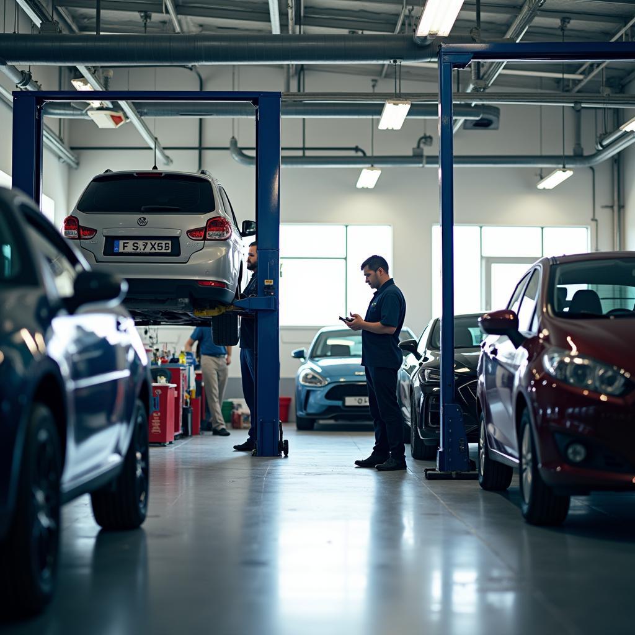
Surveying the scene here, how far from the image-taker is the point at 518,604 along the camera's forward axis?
3662 millimetres

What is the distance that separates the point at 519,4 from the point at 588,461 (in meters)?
12.8

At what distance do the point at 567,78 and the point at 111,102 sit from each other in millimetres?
9828

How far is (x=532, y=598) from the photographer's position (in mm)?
3754

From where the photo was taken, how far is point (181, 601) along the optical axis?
12.1ft

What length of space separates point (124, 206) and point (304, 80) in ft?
40.6

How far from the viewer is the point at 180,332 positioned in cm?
2027

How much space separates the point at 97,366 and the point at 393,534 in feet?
6.76

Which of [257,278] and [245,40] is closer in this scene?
[257,278]

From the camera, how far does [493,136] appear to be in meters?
21.3

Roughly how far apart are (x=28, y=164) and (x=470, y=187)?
1289 centimetres

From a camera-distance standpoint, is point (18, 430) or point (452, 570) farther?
point (452, 570)

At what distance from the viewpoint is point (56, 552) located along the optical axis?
3574mm

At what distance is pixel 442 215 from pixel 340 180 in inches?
513

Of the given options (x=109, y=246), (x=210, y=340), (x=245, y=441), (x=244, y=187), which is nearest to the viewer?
(x=109, y=246)

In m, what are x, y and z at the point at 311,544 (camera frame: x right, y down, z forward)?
(-0.03, 1.18, 4.96)

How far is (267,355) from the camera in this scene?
10.1 metres

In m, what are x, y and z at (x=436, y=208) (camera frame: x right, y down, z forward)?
(2.66, -2.43, 21.30)

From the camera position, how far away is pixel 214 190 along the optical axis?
28.6 feet

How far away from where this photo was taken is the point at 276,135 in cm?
1026

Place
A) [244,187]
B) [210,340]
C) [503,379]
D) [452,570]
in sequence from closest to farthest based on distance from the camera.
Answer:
[452,570], [503,379], [210,340], [244,187]

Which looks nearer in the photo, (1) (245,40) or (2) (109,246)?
(2) (109,246)

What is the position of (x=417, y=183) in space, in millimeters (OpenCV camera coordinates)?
(2213, -2971, 21234)
